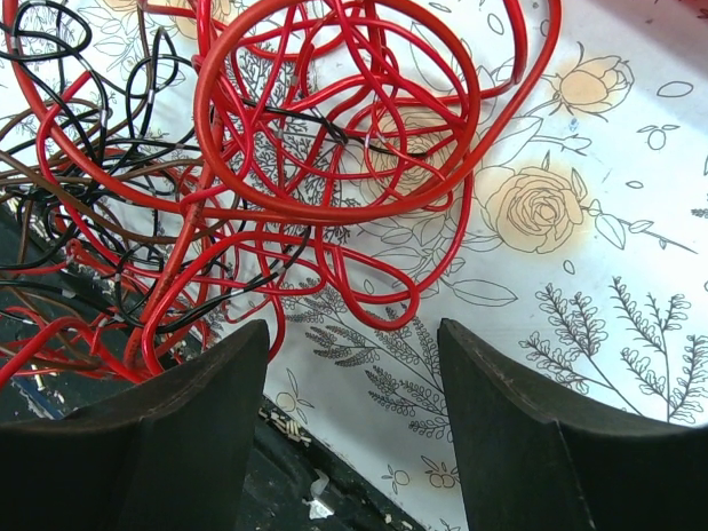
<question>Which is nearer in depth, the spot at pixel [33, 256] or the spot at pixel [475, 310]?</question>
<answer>The spot at pixel [475, 310].</answer>
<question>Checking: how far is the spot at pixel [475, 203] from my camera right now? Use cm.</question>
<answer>~14.6 cm.</answer>
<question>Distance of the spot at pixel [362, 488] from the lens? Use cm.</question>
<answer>~18.0 cm.</answer>
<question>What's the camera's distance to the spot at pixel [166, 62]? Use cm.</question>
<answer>~18.0 cm.</answer>
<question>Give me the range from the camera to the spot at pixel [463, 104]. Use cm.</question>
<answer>~14.0 cm.</answer>
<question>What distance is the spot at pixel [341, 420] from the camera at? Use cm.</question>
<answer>~16.9 cm.</answer>
